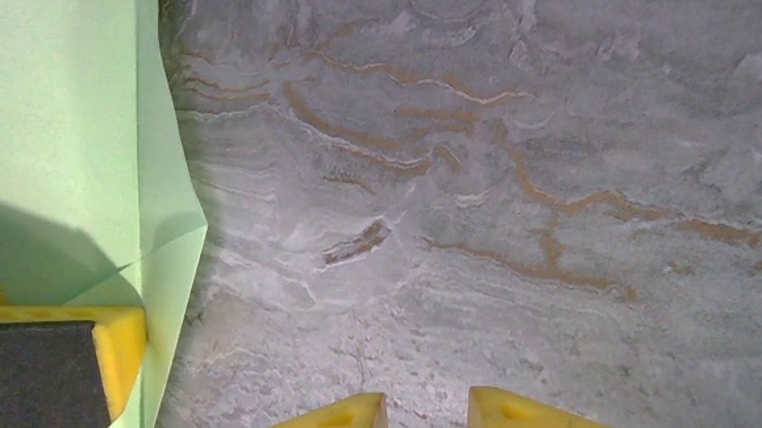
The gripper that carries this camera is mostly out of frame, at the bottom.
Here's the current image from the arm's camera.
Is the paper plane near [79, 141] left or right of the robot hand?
Left.
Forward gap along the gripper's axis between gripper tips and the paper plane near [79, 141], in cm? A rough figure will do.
13 centimeters.
